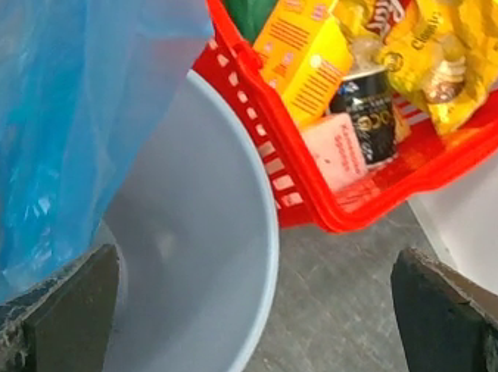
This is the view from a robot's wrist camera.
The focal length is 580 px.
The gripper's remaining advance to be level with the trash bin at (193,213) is 18 centimetres.
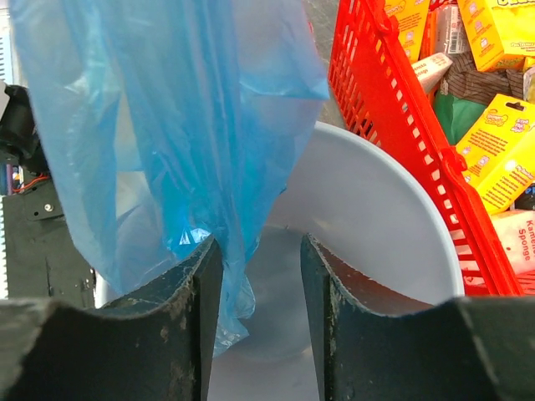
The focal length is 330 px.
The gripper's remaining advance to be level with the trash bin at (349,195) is 12 centimetres.
